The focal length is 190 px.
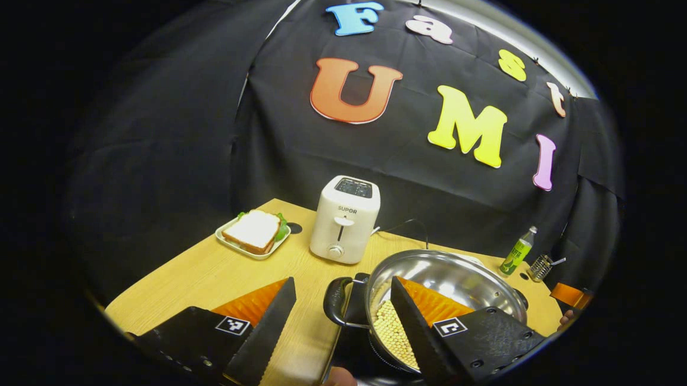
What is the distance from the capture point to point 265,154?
632mm

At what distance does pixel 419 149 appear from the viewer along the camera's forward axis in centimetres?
60.7

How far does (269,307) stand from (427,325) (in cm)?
8.9

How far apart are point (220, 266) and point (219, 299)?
78mm

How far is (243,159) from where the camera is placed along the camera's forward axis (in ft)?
2.081

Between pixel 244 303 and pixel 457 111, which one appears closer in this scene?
pixel 244 303

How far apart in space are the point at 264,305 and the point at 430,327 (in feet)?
0.314

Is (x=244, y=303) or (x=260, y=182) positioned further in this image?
(x=260, y=182)

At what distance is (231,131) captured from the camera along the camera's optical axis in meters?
0.570

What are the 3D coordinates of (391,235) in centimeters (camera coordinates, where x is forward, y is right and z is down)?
(56.1, 14.8, 15.0)

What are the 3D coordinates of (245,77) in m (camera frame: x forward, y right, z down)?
(0.517, -0.371, -0.502)

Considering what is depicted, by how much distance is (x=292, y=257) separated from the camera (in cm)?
34.7

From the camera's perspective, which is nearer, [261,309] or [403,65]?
[261,309]

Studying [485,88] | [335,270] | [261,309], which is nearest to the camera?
[261,309]

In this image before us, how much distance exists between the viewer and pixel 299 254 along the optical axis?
0.364 meters

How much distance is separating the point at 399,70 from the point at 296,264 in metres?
0.752

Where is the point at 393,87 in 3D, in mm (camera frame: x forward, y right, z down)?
(558, 171, -424)

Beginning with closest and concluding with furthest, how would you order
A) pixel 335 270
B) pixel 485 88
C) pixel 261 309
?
1. pixel 261 309
2. pixel 335 270
3. pixel 485 88

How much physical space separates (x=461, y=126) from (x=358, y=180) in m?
0.468

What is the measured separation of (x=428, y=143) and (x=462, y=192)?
0.799 ft

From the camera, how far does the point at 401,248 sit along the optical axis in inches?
19.45

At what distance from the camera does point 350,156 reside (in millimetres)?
628

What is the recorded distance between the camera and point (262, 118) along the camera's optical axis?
595 millimetres
